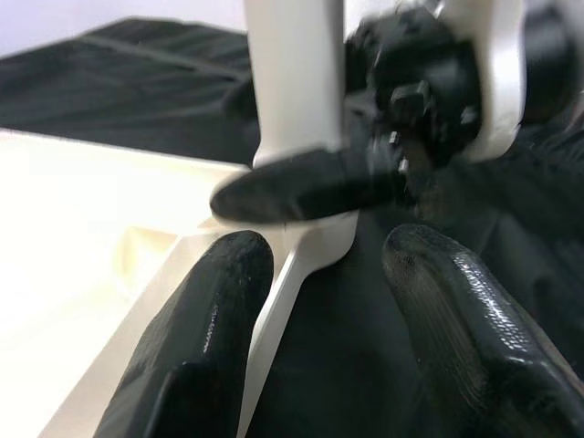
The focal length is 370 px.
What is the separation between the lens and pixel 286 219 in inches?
5.47

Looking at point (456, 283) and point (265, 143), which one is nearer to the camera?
point (456, 283)

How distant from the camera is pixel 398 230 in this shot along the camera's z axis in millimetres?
96

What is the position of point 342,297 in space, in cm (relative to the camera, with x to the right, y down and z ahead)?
(2.6, 4.3, 19.9)

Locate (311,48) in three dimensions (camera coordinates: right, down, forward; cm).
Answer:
(0.8, -6.9, 15.1)

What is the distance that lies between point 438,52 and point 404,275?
0.280 ft

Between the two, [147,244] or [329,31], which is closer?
[329,31]

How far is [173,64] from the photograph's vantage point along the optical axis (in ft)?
1.453

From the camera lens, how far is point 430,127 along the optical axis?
0.135 meters

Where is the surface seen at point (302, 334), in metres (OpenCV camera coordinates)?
(0.005, 0.057, 0.182)

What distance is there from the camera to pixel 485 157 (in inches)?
5.57

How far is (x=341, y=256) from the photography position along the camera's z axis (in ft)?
0.709

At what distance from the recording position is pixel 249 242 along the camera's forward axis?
89mm

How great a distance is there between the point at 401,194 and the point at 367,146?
0.070 ft

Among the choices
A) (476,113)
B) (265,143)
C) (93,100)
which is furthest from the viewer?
(93,100)

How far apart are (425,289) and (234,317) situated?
1.47 inches

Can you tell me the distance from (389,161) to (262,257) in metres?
0.065

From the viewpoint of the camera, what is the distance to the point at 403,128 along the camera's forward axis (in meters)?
0.138

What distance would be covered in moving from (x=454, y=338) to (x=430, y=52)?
103 mm

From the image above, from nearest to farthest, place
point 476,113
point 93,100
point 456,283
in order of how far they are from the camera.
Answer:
point 456,283, point 476,113, point 93,100

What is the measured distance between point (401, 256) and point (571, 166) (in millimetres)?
276

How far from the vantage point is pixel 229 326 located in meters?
0.065

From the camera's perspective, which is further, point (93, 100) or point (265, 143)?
point (93, 100)
